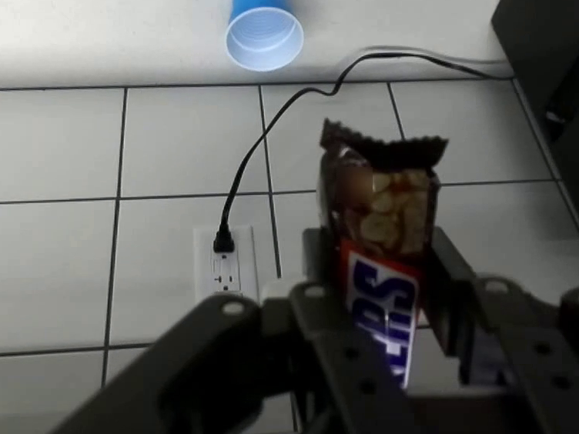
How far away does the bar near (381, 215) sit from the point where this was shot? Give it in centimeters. 14.5 cm.
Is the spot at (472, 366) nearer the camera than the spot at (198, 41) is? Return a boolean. True
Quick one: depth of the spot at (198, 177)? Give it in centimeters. 76.2 cm.
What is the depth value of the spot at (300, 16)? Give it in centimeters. 76.2 cm.
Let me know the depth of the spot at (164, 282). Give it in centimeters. 67.4 cm.
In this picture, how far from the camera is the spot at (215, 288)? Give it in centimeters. 67.6 cm.
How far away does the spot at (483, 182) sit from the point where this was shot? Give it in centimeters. 80.0 cm.
